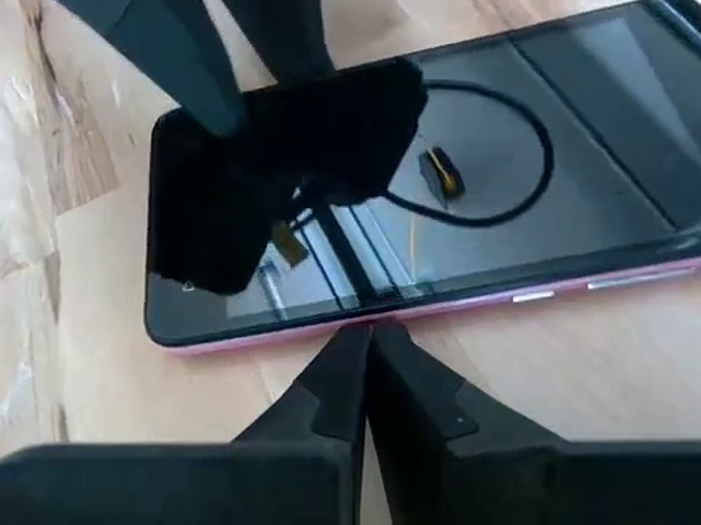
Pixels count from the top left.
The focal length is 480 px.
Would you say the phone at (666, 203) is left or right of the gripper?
right
